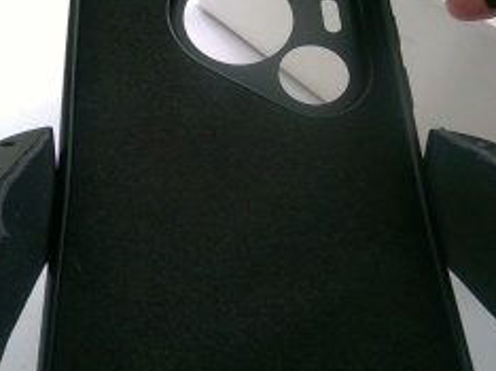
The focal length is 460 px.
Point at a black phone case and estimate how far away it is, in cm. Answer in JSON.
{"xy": [249, 283], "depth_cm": 8.0}
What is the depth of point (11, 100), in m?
0.247
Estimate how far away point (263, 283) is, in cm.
8.0
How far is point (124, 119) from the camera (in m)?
0.093
